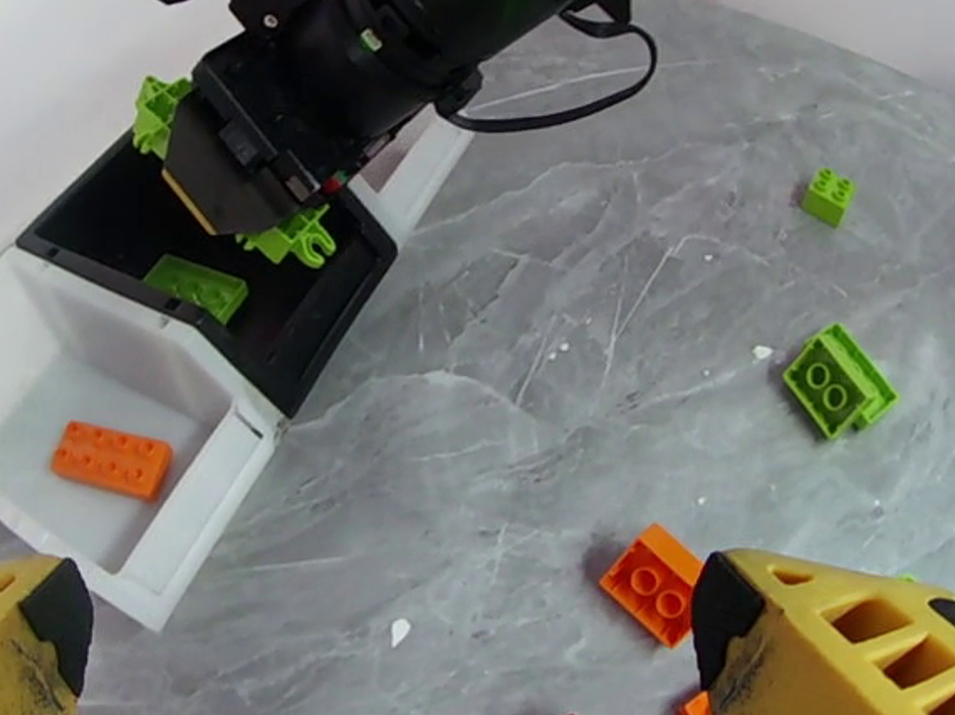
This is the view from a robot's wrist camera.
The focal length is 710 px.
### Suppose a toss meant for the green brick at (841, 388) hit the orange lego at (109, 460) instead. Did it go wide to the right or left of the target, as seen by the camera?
left

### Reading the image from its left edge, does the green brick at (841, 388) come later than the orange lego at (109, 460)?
yes

